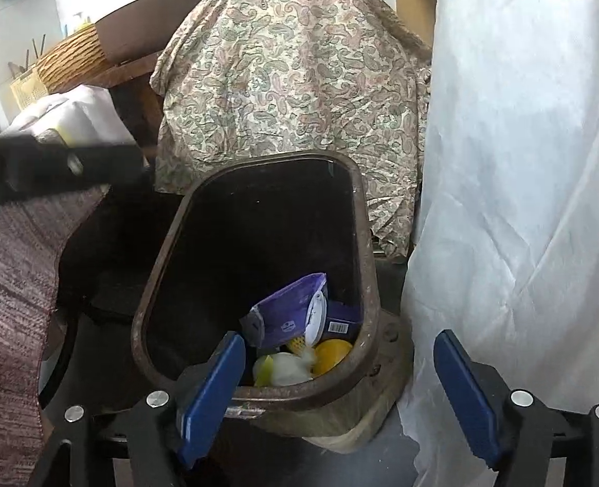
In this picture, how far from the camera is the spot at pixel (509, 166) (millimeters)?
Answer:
170
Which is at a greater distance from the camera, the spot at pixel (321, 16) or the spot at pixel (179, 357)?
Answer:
spot at pixel (321, 16)
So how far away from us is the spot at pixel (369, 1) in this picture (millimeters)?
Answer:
440
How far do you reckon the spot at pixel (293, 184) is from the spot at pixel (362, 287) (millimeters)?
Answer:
211
